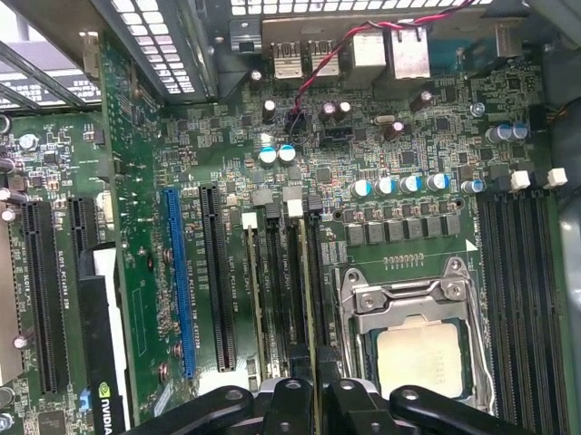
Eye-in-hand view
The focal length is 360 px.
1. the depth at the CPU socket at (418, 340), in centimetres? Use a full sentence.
The z-distance from the camera to the CPU socket at (418, 340) is 18.1 cm.
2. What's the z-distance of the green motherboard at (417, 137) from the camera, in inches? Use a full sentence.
In this image, the depth of the green motherboard at (417, 137) is roughly 7.5 in.
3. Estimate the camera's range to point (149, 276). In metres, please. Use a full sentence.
The distance between the lens and point (149, 276) is 0.130 m.
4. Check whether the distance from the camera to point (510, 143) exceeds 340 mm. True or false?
False.
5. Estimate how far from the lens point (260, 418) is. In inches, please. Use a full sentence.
The z-distance from the camera to point (260, 418) is 3.9 in.
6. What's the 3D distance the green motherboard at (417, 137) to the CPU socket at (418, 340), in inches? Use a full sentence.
The Euclidean distance from the green motherboard at (417, 137) to the CPU socket at (418, 340) measures 4.1 in.
